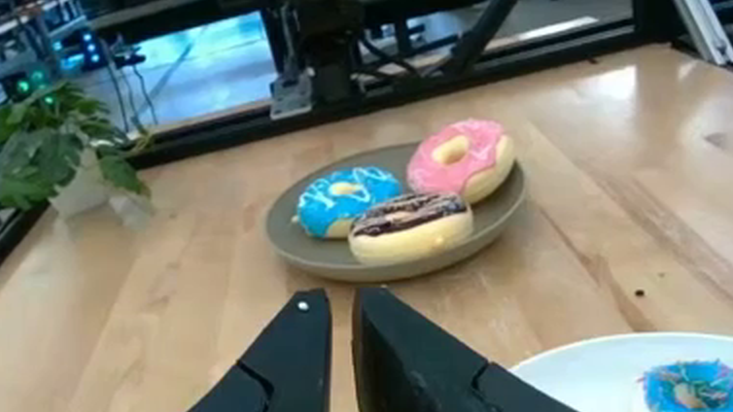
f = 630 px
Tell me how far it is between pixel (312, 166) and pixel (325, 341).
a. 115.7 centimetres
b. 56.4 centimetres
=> b.
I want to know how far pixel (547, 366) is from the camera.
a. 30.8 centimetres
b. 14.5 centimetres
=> a.
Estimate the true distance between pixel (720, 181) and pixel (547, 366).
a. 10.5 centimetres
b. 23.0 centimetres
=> b.
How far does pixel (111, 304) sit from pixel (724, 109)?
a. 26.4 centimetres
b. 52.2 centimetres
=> b.
